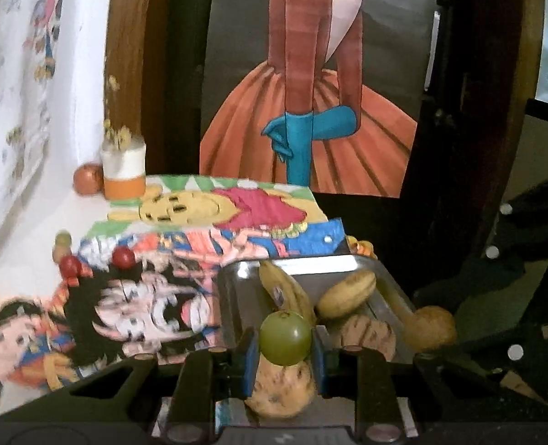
### Where along the depth axis is the surface at (243, 322), counting from the camera?
32.0 centimeters

### Where along the depth axis is the surface at (200, 279), counting from the camera?
38.4 centimeters

### Where along the depth axis is the surface at (17, 234), counting from the camera?
40.1 centimeters

### Where along the depth axis is the surface at (507, 5), counting from the camera?
57.6 centimeters

### Where along the depth axis is the surface at (28, 301), counting from the camera?
30.0 centimeters

### Where along the depth axis is the surface at (438, 385), counting from the camera?
7.2 centimeters

### What distance separates the surface at (400, 49) from the camera?
78.7 centimeters

### how far away is the surface at (438, 385) from the surface at (507, 5)
96.6 centimeters

